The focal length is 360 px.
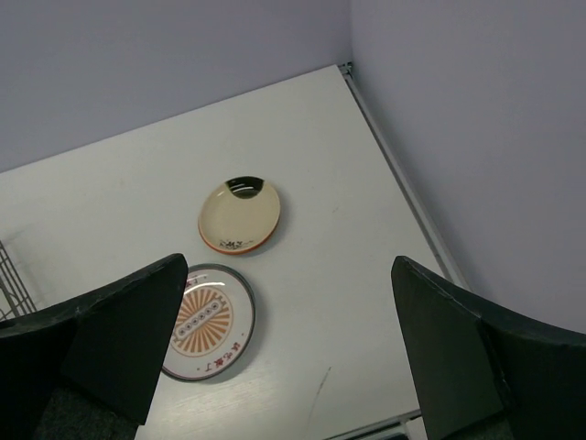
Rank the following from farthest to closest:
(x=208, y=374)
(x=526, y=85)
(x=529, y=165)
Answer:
1. (x=208, y=374)
2. (x=529, y=165)
3. (x=526, y=85)

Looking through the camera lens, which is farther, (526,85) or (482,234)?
(482,234)

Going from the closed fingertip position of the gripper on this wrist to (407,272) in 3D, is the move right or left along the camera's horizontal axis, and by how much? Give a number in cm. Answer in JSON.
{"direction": "right", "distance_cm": 4.5}

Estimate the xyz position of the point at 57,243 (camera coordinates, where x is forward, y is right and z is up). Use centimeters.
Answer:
(70.0, -46.4, -5.0)

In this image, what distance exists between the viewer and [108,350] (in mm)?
93

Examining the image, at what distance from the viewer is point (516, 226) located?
0.431 m

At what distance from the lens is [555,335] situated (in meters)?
0.067

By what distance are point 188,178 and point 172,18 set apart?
0.293 m

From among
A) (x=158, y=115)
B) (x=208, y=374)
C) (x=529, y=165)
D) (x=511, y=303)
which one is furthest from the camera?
(x=158, y=115)

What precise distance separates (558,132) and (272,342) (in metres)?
0.449

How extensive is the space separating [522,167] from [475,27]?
0.528 feet

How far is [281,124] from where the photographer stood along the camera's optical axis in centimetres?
75.7

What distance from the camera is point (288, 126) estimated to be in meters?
0.753

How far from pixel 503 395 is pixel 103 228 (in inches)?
29.86

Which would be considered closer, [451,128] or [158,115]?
[451,128]

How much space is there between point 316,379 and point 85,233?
518 millimetres

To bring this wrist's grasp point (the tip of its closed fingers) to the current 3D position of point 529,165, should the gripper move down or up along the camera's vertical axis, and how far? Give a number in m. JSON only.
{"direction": "up", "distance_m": 0.075}

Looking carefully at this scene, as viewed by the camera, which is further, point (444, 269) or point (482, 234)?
point (444, 269)

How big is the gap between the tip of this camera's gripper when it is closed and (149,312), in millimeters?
54

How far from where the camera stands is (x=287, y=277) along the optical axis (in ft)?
1.954

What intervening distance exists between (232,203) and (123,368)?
578 millimetres

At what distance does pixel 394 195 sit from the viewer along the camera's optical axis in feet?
2.094

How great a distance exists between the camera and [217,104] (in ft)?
2.671

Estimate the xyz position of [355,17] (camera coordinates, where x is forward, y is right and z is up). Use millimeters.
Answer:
(718, 122, 403)

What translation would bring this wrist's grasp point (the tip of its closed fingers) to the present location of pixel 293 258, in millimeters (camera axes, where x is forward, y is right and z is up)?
(460, 2, -50)

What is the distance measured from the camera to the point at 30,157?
2.692 feet

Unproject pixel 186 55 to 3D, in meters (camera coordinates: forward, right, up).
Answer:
(0.717, -0.218, 0.325)
